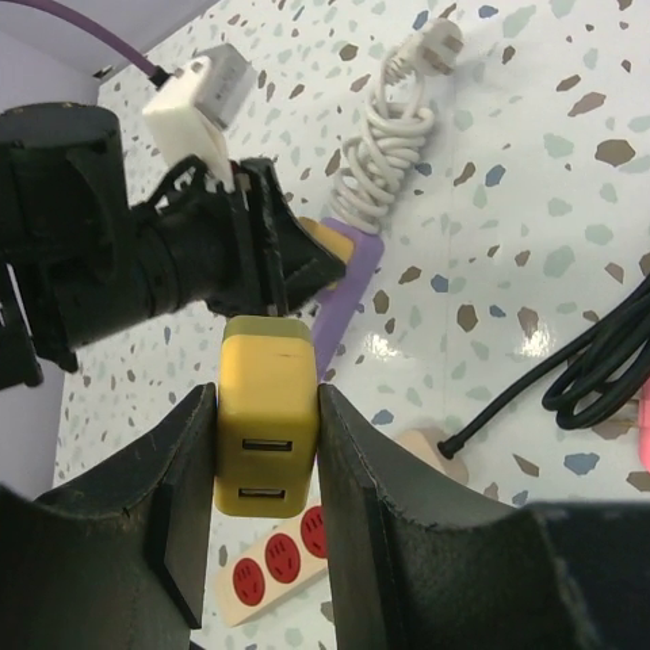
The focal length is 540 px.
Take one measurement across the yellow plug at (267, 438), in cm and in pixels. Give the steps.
Real span ≈ 5.5 cm
Opposite edges: (264, 516), (272, 317)
Span in pixels = √((272 − 264)² + (516 − 317)²) = 199 px
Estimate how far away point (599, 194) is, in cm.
31.6
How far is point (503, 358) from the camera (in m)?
0.34
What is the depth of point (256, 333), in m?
0.15
